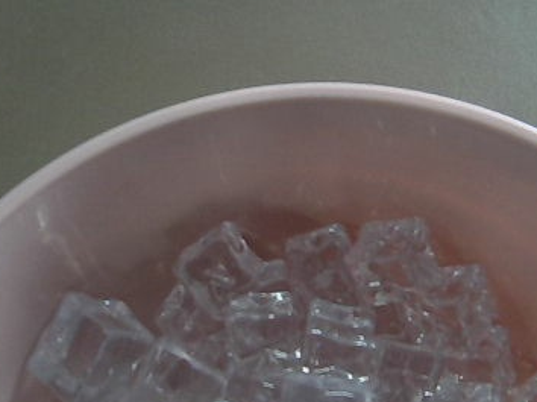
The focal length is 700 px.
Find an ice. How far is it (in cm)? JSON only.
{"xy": [90, 349], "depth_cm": 19.5}
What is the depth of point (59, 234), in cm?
16.2
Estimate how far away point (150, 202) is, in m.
0.173
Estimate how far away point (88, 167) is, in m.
0.147
